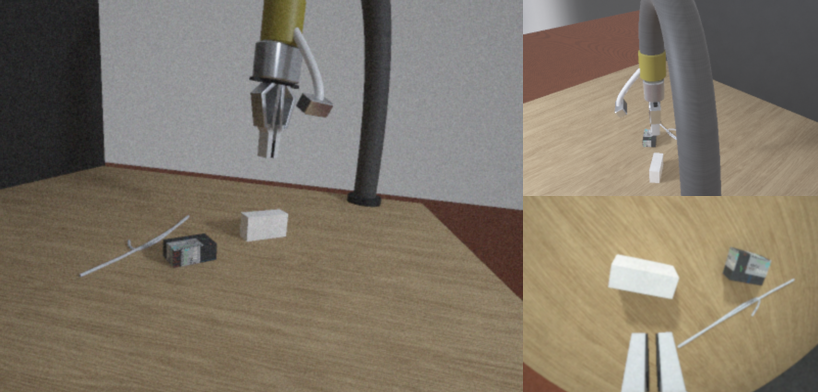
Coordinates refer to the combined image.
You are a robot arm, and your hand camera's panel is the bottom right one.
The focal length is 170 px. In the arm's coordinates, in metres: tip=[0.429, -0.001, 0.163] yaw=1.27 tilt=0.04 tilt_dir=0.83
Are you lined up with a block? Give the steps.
Block: pixel (642, 276)
Where the gripper would land: (648, 282)
Error right in the image ≈ -0.006 m
Error up in the image ≈ 0.006 m
Image right, in the arm's axes = (cos(yaw), sin(yaw)) = (cos(1.27), sin(1.27)) = (0.296, 0.955)
Image up, in the arm's axes = (-sin(yaw), cos(yaw)) = (-0.955, 0.296)
Move = error right × image right + error up × image up = -0.006 × (0.296, 0.955) + 0.006 × (-0.955, 0.296) = (-0.008, -0.004) m
Target = tip + move = (0.429, -0.001) + (-0.008, -0.004) = (0.421, -0.005) m
Length of the move = √((-0.008)² + (-0.004)²) = 0.009 m
Lined up (within 0.02 m)? 0.009 < 0.02, so yes
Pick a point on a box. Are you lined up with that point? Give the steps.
Box: pixel (746, 267)
Where the gripper would land: (648, 282)
Error right in the image ≈ 0.142 m
Error up in the image ≈ 0.013 m
Image right, in the arm's axes = (cos(yaw), sin(yaw)) = (cos(1.27), sin(1.27)) = (0.296, 0.955)
Image up, in the arm's axes = (-sin(yaw), cos(yaw)) = (-0.955, 0.296)
Move = error right × image right + error up × image up = 0.142 × (0.296, 0.955) + 0.013 × (-0.955, 0.296) = (0.030, 0.139) m
Target = tip + move = (0.429, -0.001) + (0.030, 0.139) = (0.459, 0.138) m
Length of the move = √(0.030² + 0.139²) = 0.142 m
Lined up (within 0.02 m)? 0.142 ≥ 0.02, so no
